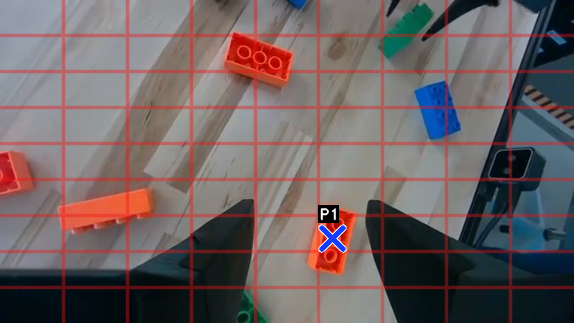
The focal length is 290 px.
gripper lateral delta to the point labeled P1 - right: 3.4 cm
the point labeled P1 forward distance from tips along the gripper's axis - 16.2 cm
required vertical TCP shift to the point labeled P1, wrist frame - down: 12.1 cm
